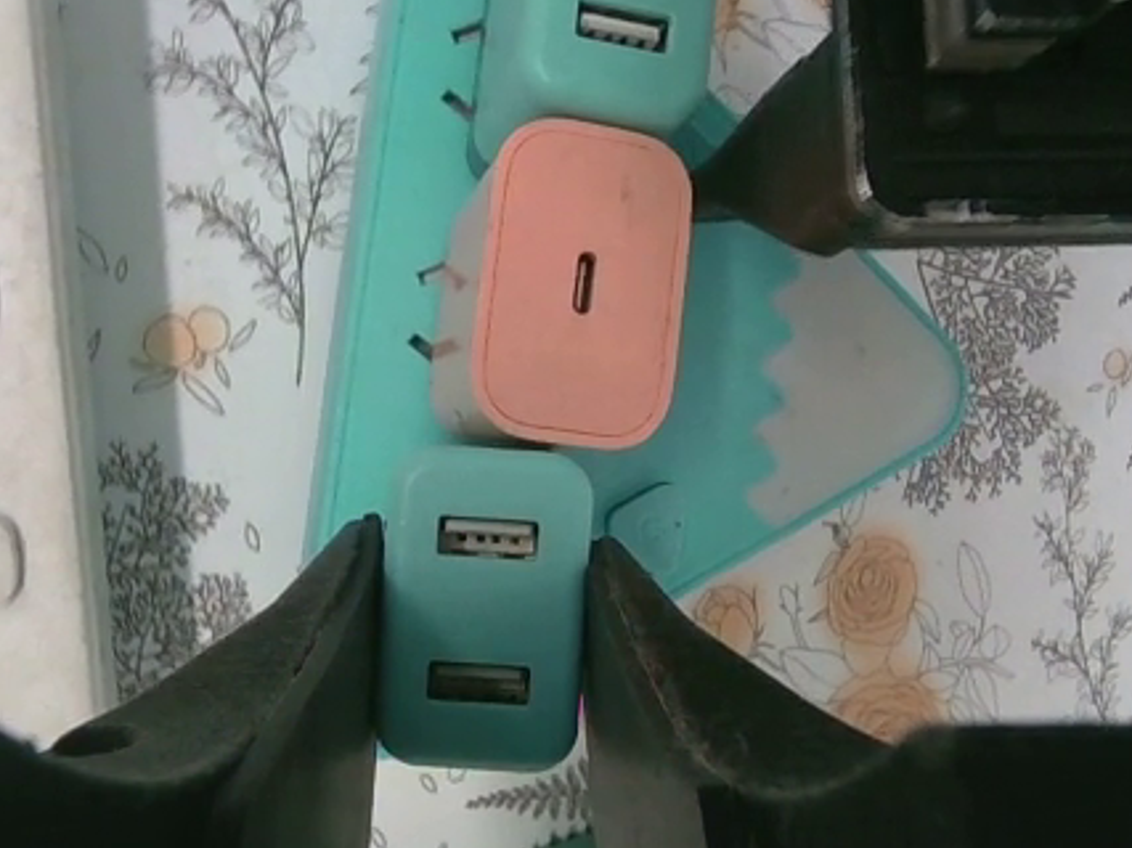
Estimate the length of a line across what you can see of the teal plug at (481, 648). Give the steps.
Actual span ~ 3.8 cm
Edges: (474, 767), (494, 447)
Span in the image = sqrt((494 - 474)**2 + (767 - 447)**2) = 321 px
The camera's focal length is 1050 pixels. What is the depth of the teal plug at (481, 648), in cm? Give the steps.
Distance from the camera = focal length * actual span / span in the image = 1050 * 3.8 / 321 = 12.4 cm
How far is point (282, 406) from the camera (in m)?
0.207
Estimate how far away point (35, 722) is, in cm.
17.0
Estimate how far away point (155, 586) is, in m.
0.203
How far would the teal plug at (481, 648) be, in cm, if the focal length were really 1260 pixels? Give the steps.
Distance from the camera = focal length * actual span / span in the image = 1260 * 3.8 / 321 = 14.9 cm
